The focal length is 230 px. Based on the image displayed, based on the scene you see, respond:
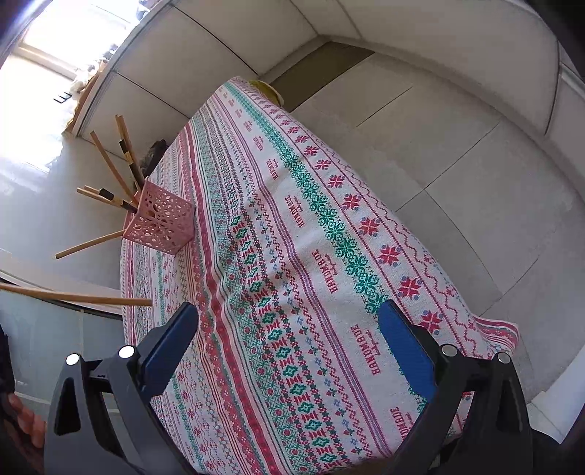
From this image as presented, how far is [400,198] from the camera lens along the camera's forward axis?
1.587 feet

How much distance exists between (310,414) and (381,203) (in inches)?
7.55

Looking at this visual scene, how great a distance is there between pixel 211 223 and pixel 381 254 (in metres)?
0.24

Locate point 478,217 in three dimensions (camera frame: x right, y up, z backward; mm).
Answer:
(413, 54, -359)

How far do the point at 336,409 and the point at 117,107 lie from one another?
1349mm

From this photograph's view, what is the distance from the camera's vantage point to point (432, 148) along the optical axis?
0.46 m

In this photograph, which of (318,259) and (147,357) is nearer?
(147,357)

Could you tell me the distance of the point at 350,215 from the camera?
185mm

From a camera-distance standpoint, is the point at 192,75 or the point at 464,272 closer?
the point at 464,272

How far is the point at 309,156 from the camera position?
23.5 centimetres

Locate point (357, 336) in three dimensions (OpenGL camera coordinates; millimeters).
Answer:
(51, -71, -152)

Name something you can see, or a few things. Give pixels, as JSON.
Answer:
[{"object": "held chopstick", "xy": [73, 295]}]

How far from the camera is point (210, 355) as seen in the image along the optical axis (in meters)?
0.24

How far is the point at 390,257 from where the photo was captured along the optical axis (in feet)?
0.51

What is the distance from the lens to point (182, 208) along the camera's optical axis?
1.126 ft

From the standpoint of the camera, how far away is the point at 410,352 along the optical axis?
0.248ft

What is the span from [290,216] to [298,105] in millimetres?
801

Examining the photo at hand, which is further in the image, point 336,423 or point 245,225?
point 245,225
